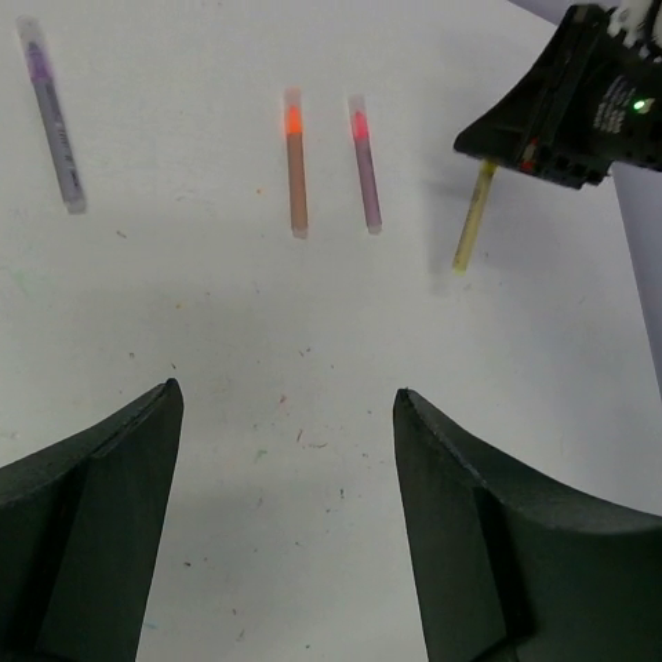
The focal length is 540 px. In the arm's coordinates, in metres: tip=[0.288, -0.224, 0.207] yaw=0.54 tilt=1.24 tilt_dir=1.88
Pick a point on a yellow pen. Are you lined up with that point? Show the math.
Yellow pen: at (470, 221)
Where the gripper would land if lowered straight down: (114, 445)
Gap right in the image ≈ 0.262 m
Gap up in the image ≈ 0.200 m
Image right, in the arm's axes = (cos(yaw), sin(yaw)) = (cos(0.54), sin(0.54)) = (0.858, 0.514)
Image up, in the arm's axes = (-sin(yaw), cos(yaw)) = (-0.514, 0.858)
Move = gap right × image right + gap up × image up = 0.262 × (0.858, 0.514) + 0.200 × (-0.514, 0.858) = (0.122, 0.306) m
Target = tip + move = (0.288, -0.224) + (0.122, 0.306) = (0.410, 0.082) m
Length of the move = √(0.122² + 0.306²) = 0.329 m
Lined up (within 0.02 m)? 0.329 ≥ 0.02, so no
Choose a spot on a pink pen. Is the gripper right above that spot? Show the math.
Pink pen: at (364, 159)
Where the gripper would land if lowered straight down: (114, 445)
Gap right in the image ≈ 0.169 m
Gap up in the image ≈ 0.241 m
Image right, in the arm's axes = (cos(yaw), sin(yaw)) = (cos(0.54), sin(0.54)) = (0.858, 0.514)
Image up, in the arm's axes = (-sin(yaw), cos(yaw)) = (-0.514, 0.858)
Move = gap right × image right + gap up × image up = 0.169 × (0.858, 0.514) + 0.241 × (-0.514, 0.858) = (0.021, 0.294) m
Target = tip + move = (0.288, -0.224) + (0.021, 0.294) = (0.309, 0.070) m
Length of the move = √(0.021² + 0.294²) = 0.295 m
Lined up (within 0.02 m)? 0.295 ≥ 0.02, so no
